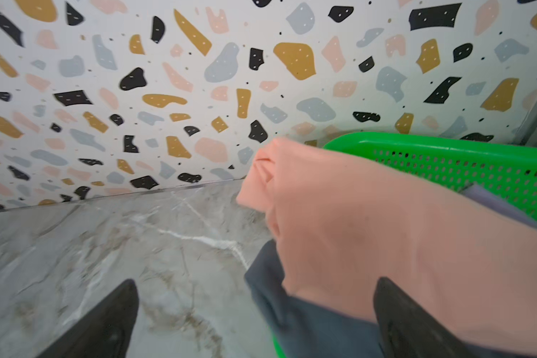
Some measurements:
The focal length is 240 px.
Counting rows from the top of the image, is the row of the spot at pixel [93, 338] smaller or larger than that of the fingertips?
larger
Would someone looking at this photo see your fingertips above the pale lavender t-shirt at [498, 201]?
no
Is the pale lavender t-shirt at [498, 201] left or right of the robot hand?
right
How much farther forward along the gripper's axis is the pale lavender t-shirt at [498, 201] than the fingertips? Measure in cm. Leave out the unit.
14.7
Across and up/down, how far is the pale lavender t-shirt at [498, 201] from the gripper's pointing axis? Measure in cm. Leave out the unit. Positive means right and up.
(26.5, -7.4)
